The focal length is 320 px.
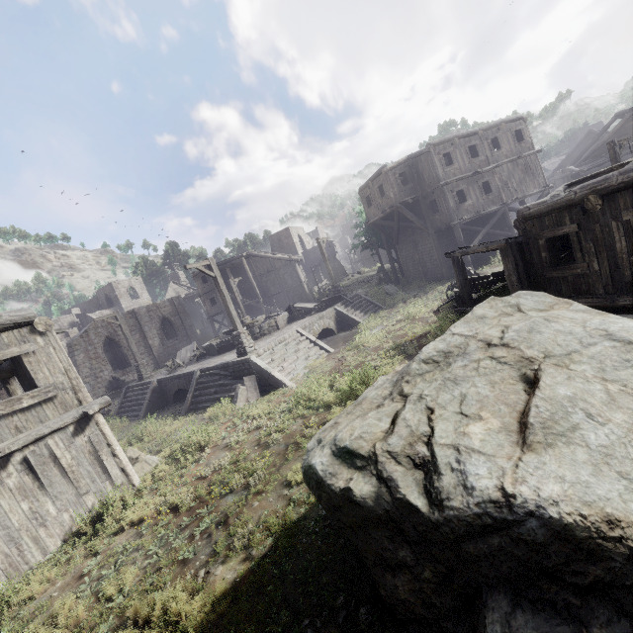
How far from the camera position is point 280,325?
2002 cm

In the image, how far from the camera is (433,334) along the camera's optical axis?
12.2 m

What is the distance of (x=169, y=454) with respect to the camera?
10.5m

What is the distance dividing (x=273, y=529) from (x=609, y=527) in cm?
473

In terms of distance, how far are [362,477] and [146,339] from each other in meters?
38.6

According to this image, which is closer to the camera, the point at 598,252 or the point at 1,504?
the point at 1,504

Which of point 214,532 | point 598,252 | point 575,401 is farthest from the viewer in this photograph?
point 598,252

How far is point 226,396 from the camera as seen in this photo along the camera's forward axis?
13492 millimetres

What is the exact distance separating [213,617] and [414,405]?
3.93 metres

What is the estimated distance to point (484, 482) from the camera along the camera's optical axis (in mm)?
2863

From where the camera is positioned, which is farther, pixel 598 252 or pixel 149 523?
pixel 598 252

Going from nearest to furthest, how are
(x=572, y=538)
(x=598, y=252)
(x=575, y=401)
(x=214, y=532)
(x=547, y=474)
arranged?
(x=572, y=538) < (x=547, y=474) < (x=575, y=401) < (x=214, y=532) < (x=598, y=252)

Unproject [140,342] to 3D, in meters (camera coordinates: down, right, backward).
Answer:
(2.98, -19.93, -35.94)

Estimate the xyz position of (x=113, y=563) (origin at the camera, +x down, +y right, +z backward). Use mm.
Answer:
(4882, -4021, -6262)

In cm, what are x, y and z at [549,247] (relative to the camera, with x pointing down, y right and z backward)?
(-210, 711, -966)

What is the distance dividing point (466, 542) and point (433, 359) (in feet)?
7.98

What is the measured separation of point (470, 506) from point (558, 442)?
114 cm

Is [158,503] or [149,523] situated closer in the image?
[149,523]

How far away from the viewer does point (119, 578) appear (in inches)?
224

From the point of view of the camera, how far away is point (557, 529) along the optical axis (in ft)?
8.37

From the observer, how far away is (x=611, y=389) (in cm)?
373

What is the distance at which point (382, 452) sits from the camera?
11.6 feet

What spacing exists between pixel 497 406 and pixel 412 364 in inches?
49.5
